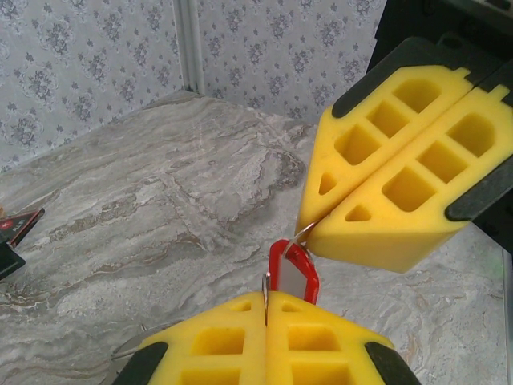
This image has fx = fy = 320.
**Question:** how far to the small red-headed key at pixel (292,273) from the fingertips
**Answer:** about 1.4 cm

